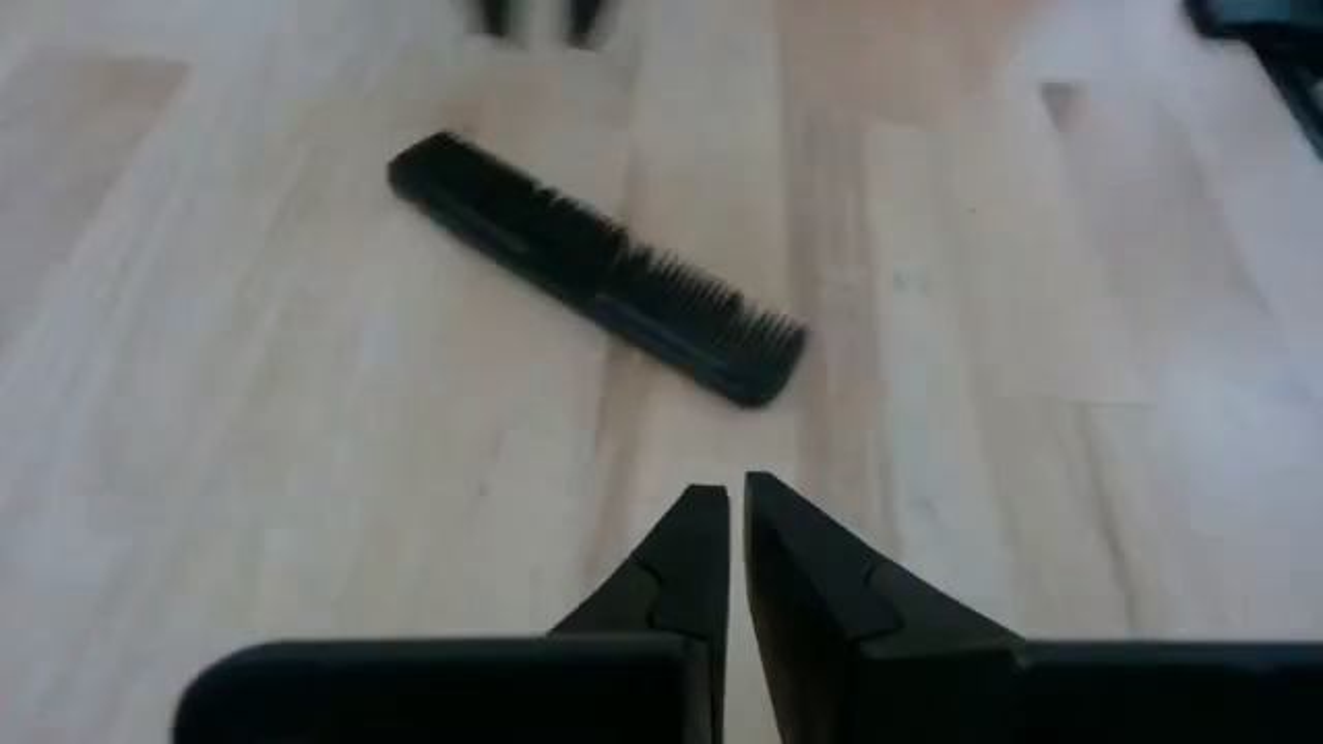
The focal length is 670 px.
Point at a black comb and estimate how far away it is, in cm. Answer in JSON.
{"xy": [596, 265], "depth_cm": 17.3}
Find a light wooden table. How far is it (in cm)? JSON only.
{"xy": [251, 476], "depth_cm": 14.5}
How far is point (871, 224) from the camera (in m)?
0.197
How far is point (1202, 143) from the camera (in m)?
0.228
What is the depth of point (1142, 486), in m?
0.159
